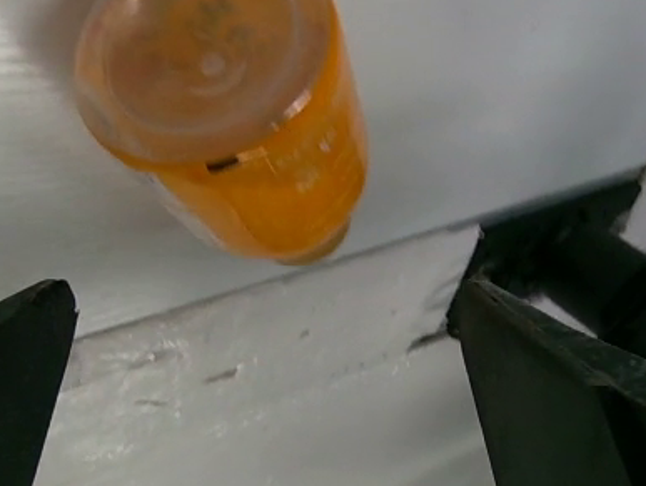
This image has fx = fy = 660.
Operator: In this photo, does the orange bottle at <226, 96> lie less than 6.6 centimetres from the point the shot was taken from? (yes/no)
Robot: no
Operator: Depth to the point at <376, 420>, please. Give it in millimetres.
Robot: Its depth is about 479 millimetres.
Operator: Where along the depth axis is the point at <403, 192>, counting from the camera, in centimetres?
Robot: Roughly 31.8 centimetres from the viewpoint.
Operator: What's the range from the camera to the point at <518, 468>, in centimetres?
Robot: The depth is 11.5 centimetres.
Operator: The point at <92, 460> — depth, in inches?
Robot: It's about 11.3 inches away.
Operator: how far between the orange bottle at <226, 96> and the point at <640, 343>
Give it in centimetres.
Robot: Roughly 32.7 centimetres in a straight line.
